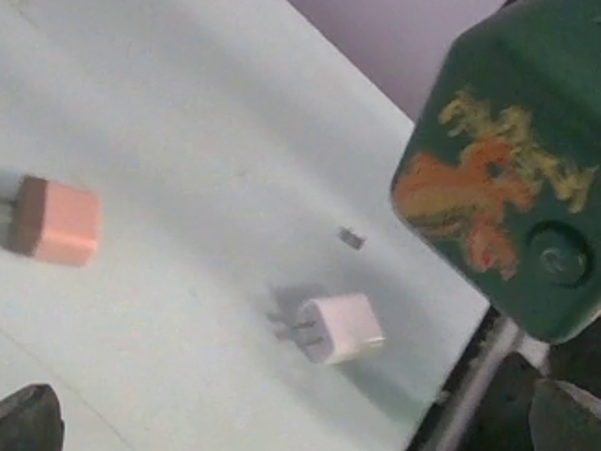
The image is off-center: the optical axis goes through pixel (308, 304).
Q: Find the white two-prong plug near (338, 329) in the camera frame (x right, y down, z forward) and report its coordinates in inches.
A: (0.8, 0.6, 20.3)
